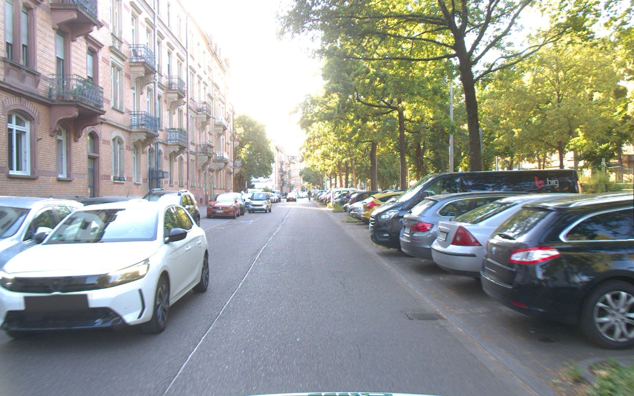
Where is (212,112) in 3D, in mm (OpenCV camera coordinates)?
(-11860, -8463, 57428)

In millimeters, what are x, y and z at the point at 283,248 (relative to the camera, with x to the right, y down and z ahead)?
(-1084, 1431, 14750)

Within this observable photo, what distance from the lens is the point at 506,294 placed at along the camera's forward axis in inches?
231

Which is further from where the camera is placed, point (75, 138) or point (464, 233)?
point (75, 138)

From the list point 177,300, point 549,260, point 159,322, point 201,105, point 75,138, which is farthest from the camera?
point 201,105

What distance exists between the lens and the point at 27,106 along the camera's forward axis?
746 inches

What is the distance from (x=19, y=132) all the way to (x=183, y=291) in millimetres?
15786

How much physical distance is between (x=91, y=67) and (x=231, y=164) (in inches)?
1850

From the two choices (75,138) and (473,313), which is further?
(75,138)

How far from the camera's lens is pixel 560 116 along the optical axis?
28064 mm

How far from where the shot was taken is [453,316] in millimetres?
6841

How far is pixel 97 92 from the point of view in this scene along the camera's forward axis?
83.7 ft

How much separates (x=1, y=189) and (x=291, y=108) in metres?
26.2

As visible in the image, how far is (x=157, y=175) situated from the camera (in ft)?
111

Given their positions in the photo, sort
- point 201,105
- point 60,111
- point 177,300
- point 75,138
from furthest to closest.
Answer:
point 201,105 > point 75,138 > point 60,111 > point 177,300

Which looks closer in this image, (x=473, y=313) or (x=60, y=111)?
(x=473, y=313)

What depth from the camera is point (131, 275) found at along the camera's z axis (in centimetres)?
571

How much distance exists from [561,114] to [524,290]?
25.6m

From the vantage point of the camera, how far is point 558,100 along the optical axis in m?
31.9

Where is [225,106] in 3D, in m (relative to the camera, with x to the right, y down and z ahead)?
(-12.14, -10.57, 66.53)

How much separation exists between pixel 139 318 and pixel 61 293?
0.78 meters

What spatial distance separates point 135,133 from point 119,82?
2.81 m

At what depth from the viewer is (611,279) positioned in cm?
533
